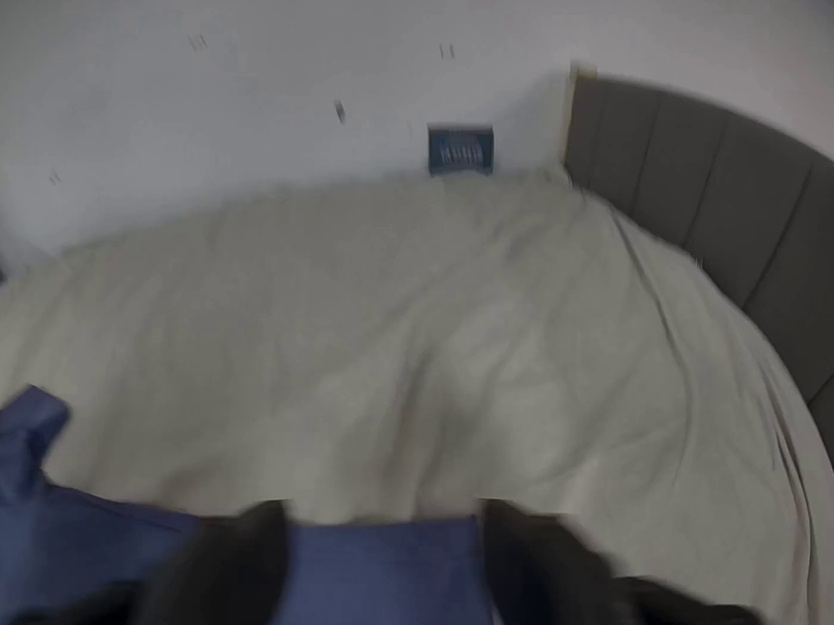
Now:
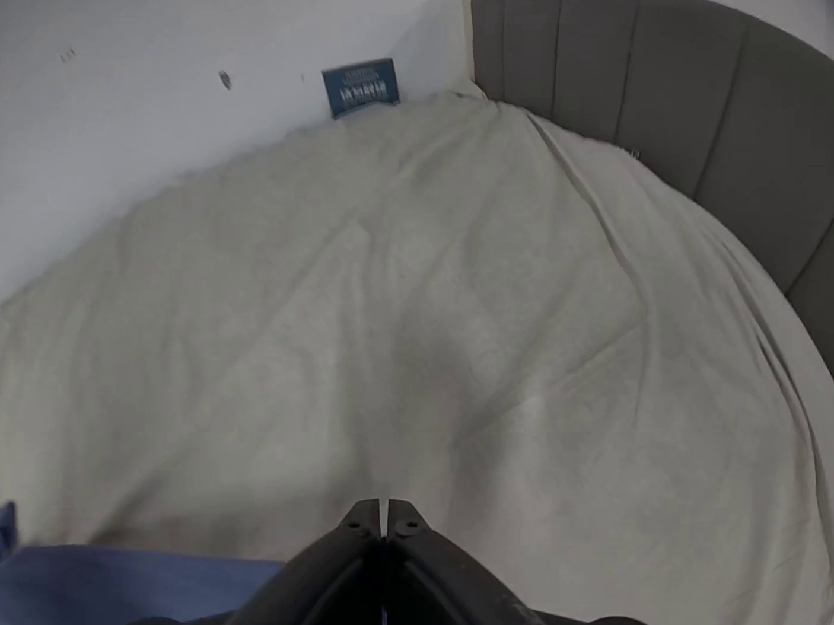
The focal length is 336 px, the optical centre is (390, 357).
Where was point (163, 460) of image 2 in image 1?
[233, 443]
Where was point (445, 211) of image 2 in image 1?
[533, 284]
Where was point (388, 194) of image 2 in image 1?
[483, 257]
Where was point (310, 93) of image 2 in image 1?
[413, 143]
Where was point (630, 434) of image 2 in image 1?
[664, 502]
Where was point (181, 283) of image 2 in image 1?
[275, 287]
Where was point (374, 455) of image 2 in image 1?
[450, 482]
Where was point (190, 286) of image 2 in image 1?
[284, 293]
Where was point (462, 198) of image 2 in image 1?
[548, 276]
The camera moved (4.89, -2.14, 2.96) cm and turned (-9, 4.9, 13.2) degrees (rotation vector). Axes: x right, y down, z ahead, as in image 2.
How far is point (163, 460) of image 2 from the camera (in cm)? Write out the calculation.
Same point in image 1: (233, 443)
Lens distortion: too large to triangulate
Estimated depth ≈ 23.3 cm
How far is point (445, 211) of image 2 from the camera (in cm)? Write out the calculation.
Same point in image 1: (533, 284)
Lens distortion: too large to triangulate
Estimated depth ≈ 33.4 cm
